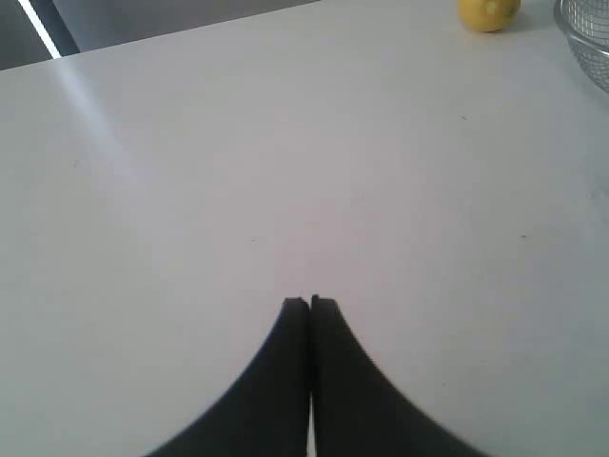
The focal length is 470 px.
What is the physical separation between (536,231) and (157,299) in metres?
0.233

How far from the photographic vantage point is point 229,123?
1.481ft

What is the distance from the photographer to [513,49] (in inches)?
18.04

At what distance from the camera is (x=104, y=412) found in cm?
24.0

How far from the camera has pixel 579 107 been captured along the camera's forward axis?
1.199ft

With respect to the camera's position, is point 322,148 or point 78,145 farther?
point 78,145

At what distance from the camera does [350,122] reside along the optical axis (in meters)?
0.413

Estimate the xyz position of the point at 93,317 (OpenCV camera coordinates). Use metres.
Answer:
(-0.129, 0.068, 0.291)

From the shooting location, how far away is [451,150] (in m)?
0.355

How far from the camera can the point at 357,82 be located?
469 mm

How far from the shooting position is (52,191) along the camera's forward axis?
1.356ft

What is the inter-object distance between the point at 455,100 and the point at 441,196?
0.429 feet

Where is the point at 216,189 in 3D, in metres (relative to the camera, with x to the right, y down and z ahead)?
(-0.069, -0.014, 0.372)

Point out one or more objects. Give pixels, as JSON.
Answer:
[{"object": "lemon", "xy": [488, 12]}]

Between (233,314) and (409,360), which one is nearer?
(409,360)

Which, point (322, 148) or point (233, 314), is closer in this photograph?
point (233, 314)

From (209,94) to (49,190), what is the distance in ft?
0.615

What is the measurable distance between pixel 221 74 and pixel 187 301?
335 mm
